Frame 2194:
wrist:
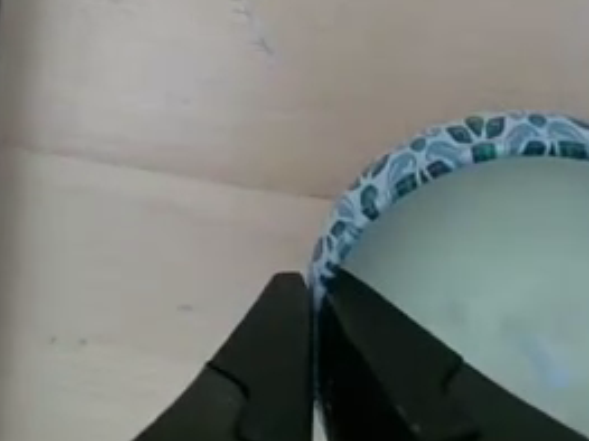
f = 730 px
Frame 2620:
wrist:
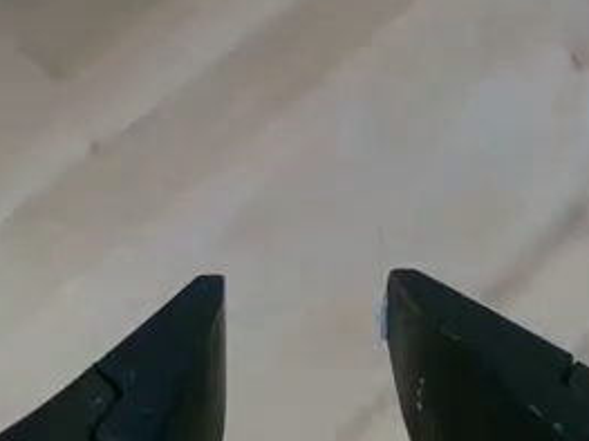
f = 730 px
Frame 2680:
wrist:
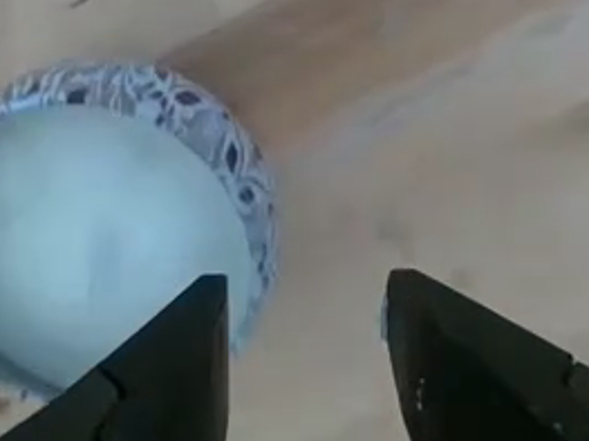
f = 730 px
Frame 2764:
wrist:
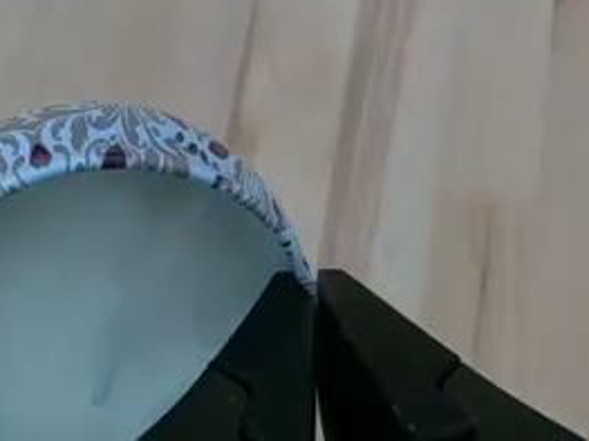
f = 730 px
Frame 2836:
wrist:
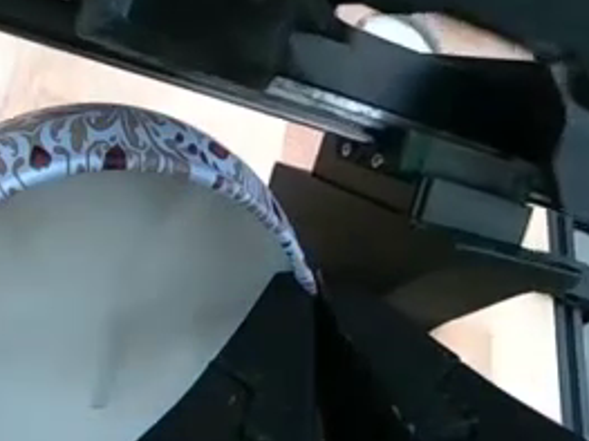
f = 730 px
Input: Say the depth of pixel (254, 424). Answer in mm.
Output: About 64 mm from the camera.
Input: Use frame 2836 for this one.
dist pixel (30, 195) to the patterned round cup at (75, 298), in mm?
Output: approx 16 mm
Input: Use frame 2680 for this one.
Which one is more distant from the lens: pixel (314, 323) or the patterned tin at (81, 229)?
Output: Pixel (314, 323) sits farther back.
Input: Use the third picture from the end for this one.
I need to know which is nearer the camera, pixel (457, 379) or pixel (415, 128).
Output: Pixel (457, 379) is closer.
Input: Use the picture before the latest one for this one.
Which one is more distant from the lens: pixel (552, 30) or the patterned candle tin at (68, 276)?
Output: Pixel (552, 30), I'd say.
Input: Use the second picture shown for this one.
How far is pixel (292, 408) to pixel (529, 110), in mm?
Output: About 202 mm, straight-line.
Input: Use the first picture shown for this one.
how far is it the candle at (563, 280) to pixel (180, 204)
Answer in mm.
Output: Approximately 66 mm.
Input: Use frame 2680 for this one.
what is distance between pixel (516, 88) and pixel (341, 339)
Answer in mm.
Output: It comes to 67 mm.
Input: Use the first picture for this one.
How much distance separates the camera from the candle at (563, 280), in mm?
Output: 124 mm, roughly.
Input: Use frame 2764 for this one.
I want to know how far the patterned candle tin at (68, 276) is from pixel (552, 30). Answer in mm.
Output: Around 310 mm, point to point.
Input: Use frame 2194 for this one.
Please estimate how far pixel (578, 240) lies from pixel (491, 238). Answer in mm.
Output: Around 14 mm.
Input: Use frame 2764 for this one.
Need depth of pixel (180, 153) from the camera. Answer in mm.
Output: Maybe 95 mm.
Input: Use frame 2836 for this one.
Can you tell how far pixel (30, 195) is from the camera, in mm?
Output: 95 mm or so.
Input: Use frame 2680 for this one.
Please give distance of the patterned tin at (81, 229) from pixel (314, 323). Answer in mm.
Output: I'd say 64 mm.
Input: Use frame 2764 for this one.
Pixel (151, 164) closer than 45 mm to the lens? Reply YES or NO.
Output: NO
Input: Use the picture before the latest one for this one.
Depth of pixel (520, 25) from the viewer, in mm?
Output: Depth: 345 mm.
